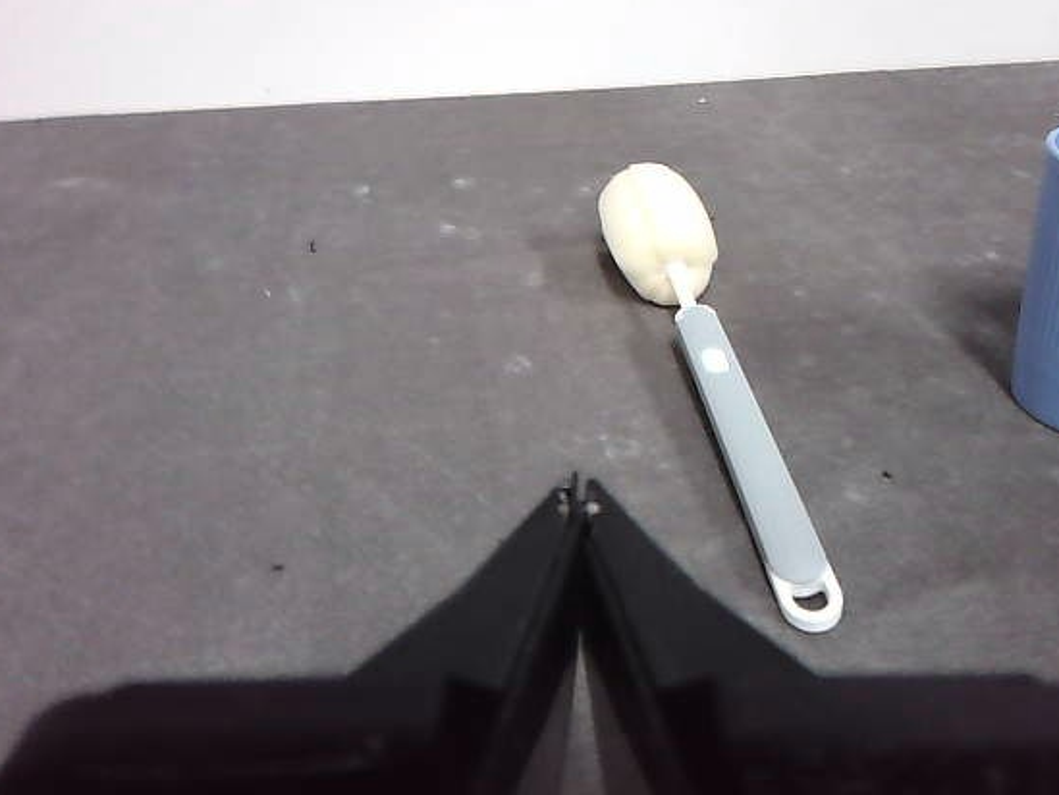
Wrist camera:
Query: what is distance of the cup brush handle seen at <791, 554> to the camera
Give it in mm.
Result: In this image, the depth of the cup brush handle seen at <791, 554> is roughly 275 millimetres.
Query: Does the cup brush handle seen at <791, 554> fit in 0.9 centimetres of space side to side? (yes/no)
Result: no
